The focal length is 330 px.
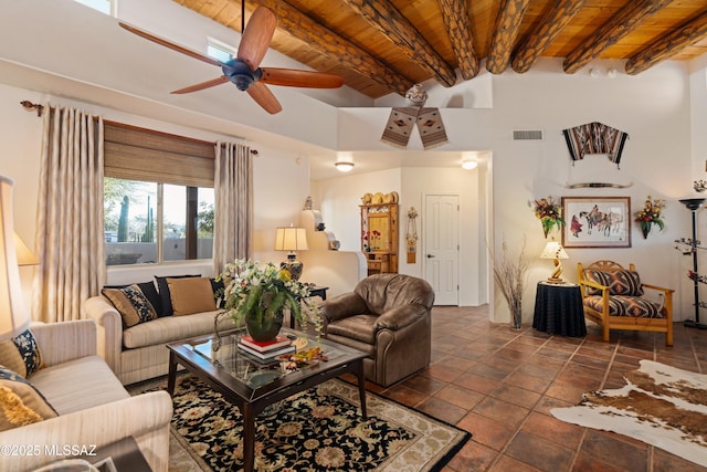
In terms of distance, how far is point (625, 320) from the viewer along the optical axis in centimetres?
396

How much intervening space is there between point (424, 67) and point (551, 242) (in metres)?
3.12

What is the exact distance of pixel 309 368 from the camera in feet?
6.85

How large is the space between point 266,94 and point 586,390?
376cm

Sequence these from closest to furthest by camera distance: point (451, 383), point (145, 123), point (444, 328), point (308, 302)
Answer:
point (308, 302)
point (451, 383)
point (145, 123)
point (444, 328)

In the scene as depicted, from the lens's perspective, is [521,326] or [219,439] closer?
[219,439]

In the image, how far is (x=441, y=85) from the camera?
5.69 meters

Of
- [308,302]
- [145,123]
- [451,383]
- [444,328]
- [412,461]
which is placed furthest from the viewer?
[444,328]

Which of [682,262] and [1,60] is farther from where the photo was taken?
[682,262]

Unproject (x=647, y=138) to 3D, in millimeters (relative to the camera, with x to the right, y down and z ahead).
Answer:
(4433, -1464, 4914)

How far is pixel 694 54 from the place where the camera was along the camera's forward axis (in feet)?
15.8

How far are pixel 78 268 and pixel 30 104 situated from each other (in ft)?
5.09

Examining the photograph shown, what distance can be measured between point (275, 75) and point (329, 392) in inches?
103

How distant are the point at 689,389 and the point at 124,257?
563cm

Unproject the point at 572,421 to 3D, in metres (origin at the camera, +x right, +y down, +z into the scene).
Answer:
(1.58, 1.34, 2.35)

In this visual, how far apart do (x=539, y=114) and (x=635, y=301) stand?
293 cm

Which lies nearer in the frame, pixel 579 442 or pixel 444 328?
pixel 579 442

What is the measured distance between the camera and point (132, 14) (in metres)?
3.55

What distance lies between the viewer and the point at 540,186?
5020mm

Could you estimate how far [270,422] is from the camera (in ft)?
7.61

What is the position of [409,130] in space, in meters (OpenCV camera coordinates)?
(0.88, -1.65, 5.14)

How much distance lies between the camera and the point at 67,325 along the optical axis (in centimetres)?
235

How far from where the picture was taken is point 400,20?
374 cm
